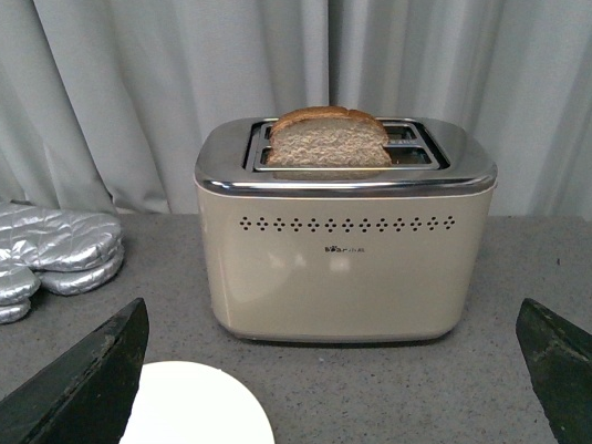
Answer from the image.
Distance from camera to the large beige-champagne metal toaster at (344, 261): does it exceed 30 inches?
no
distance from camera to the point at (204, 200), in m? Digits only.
0.359
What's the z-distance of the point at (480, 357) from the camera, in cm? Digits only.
42.4
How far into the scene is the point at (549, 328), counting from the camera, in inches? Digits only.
3.5
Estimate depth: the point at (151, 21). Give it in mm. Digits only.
515
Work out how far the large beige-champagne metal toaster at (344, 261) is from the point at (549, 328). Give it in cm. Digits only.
28.1
